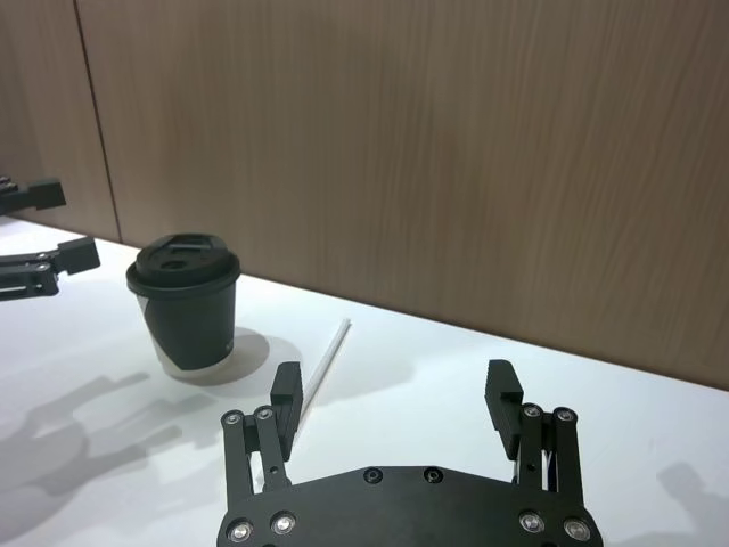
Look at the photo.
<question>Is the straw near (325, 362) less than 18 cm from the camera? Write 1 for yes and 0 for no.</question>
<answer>0</answer>
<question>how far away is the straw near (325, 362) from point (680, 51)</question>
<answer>around 37.9 cm</answer>
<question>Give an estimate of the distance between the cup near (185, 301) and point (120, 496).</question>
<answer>around 13.7 cm</answer>
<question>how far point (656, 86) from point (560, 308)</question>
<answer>around 20.9 cm</answer>
